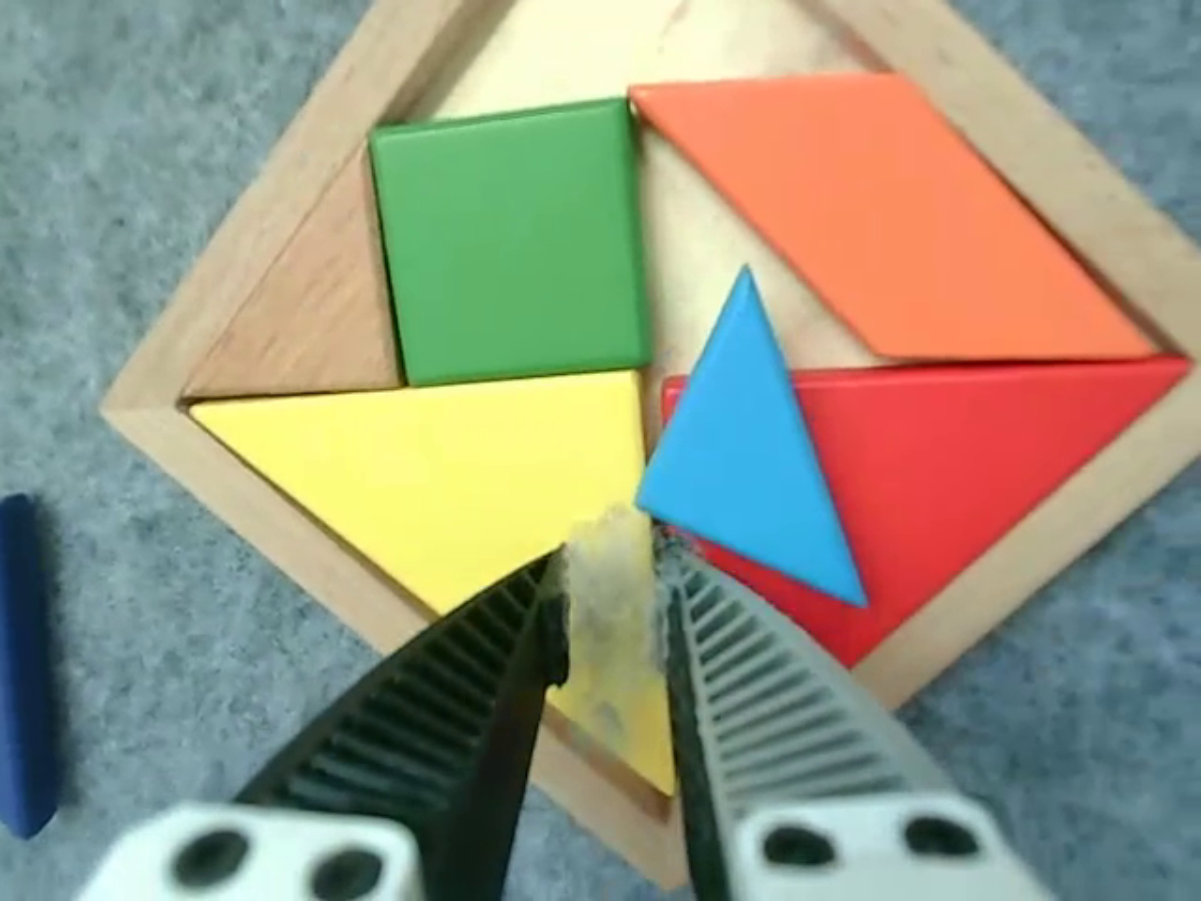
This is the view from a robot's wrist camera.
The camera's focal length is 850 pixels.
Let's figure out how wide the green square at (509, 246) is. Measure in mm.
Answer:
36
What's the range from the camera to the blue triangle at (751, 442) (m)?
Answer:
0.111
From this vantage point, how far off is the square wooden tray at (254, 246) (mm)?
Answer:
122
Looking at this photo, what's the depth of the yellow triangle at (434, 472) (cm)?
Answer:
12.7
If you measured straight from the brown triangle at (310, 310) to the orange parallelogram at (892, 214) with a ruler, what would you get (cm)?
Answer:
8.1
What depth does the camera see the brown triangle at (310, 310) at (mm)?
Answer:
123
